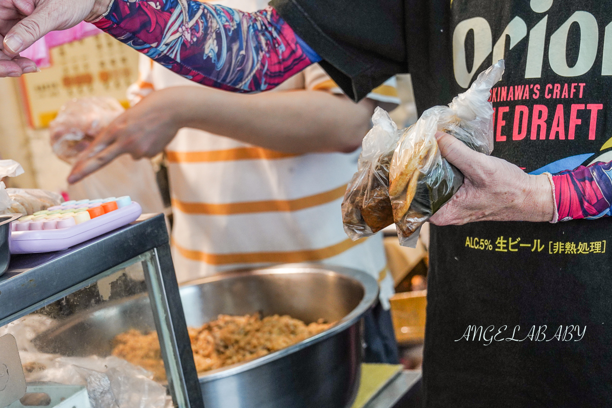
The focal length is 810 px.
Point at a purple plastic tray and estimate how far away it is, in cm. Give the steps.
Location: (72, 232)
Edges: (11, 249), (142, 211)
Apparent size = sqrt((142 - 11)^2 + (249 - 211)^2) = 136 px
Real size ≈ 18.9 cm
Distance = focal length * real size / apparent size = 810 * 18.9 / 136 = 112.6 cm
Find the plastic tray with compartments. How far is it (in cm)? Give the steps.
Location: (70, 224)
Edges: (9, 240), (138, 206)
Apparent size = sqrt((138 - 9)^2 + (240 - 206)^2) = 133 px
Real size ≈ 19.1 cm
Distance = focal length * real size / apparent size = 810 * 19.1 / 133 = 116.3 cm
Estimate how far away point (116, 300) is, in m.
1.224
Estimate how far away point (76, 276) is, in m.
1.114
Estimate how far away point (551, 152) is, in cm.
138.7
